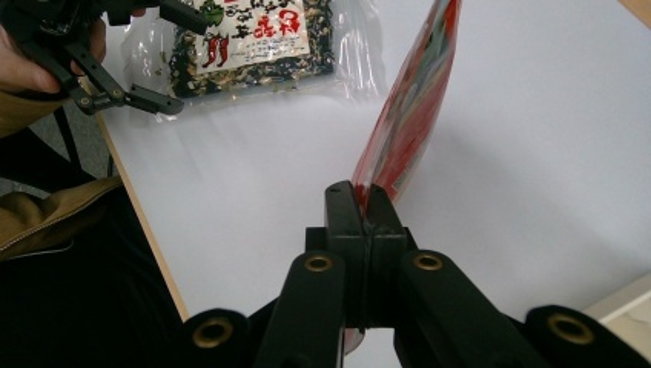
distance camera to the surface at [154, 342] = 339 mm.
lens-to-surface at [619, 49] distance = 312 mm.
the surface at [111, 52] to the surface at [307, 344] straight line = 440 mm.
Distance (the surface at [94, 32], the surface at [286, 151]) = 190 mm.
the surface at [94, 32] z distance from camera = 280 mm.
